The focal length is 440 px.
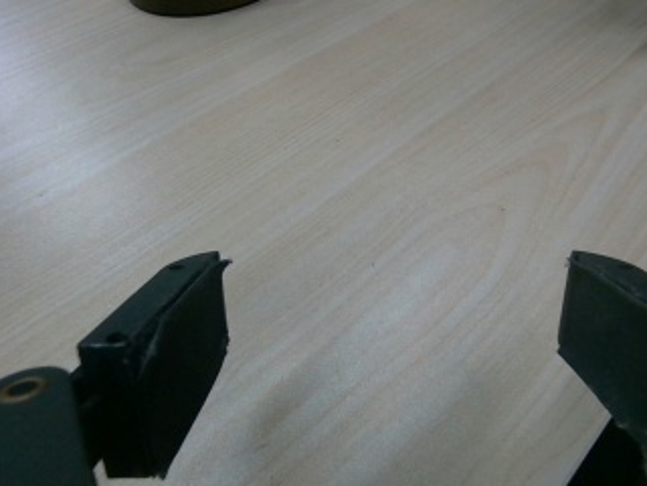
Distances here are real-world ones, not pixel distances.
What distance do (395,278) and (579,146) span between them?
0.10 metres

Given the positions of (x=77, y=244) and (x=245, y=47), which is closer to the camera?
(x=77, y=244)

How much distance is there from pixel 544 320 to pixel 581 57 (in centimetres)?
15.1

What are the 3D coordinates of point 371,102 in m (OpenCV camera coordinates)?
(0.022, -0.063, 0.194)

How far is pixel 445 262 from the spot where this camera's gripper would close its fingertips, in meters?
0.03

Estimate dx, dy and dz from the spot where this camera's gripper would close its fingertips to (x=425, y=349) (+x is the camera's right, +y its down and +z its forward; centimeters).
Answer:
(0.9, 2.3, 0.9)

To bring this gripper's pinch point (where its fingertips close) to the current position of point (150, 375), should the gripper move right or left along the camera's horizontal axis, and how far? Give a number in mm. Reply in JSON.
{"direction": "left", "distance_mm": 45}

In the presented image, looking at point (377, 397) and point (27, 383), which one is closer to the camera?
point (27, 383)

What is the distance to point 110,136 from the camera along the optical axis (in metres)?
0.20

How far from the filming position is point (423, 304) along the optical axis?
12.9cm

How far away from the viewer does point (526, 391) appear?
11.0 cm

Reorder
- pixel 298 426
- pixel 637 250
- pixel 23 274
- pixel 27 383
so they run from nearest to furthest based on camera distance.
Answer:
pixel 27 383 < pixel 298 426 < pixel 637 250 < pixel 23 274

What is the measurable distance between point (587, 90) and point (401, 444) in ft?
0.57

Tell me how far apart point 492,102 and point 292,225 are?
0.11m

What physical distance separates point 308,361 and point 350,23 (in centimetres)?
19.5

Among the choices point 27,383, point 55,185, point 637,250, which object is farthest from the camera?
point 55,185

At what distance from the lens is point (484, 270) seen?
13.4 cm

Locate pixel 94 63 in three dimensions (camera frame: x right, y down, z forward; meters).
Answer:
(-0.119, -0.093, 0.236)

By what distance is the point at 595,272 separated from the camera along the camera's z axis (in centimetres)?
8.1

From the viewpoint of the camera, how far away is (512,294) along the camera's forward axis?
0.13 m

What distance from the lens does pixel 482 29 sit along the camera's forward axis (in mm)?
225

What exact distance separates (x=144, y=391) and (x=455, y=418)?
7.6cm

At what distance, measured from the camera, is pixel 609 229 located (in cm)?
13.8

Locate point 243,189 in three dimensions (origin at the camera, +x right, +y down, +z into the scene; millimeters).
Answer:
(-30, -20, 168)

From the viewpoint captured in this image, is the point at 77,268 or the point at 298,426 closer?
the point at 298,426

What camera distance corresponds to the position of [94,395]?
6.5cm

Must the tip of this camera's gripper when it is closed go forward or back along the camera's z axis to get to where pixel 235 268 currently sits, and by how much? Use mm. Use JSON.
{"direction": "forward", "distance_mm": 34}
